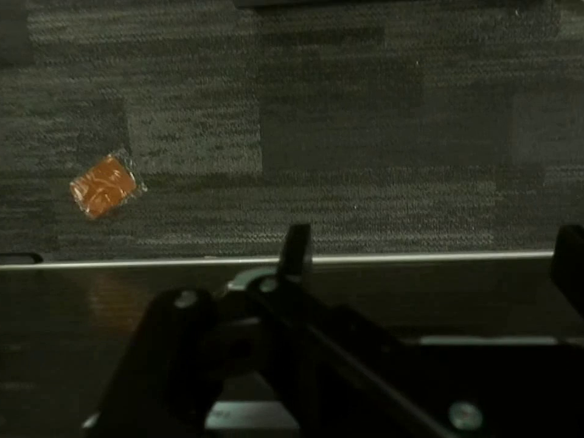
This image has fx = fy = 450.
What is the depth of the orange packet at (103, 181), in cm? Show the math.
True size ≈ 11.0 cm
Edge pixels: (94, 164), (117, 206)
Size in the image = √((117 − 94)² + (206 − 164)²) = 48 px
Distance = focal length × true size / size in the image = 450 × 11.0 / 48 = 103.1 cm
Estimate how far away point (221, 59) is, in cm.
97.3
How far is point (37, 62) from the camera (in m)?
1.02
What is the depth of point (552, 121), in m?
0.92
